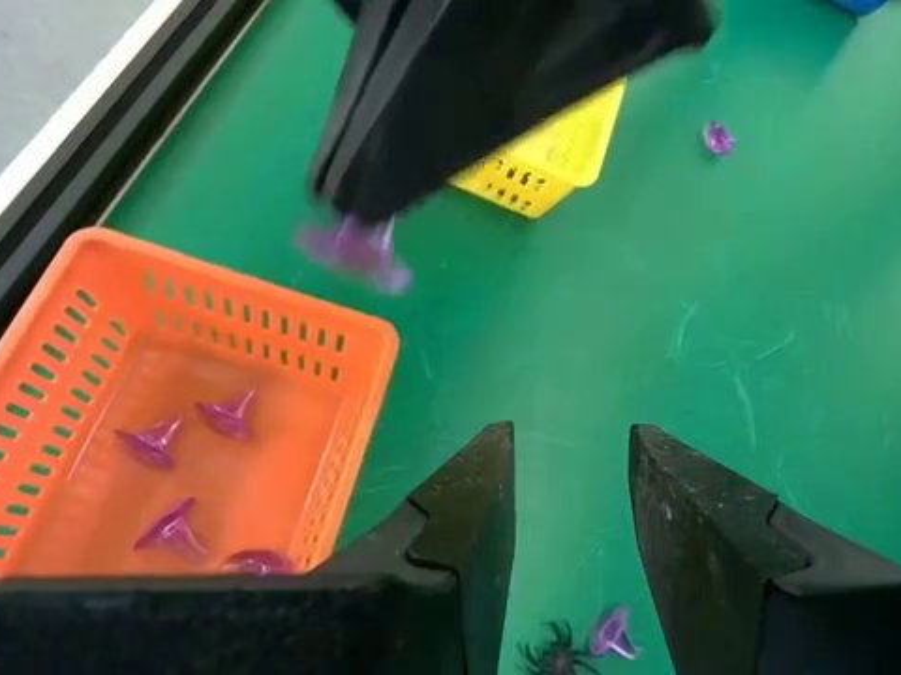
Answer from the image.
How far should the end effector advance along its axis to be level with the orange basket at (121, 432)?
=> 0.100m
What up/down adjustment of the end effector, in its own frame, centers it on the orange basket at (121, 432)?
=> 0.051m down
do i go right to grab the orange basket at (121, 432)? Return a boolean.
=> false
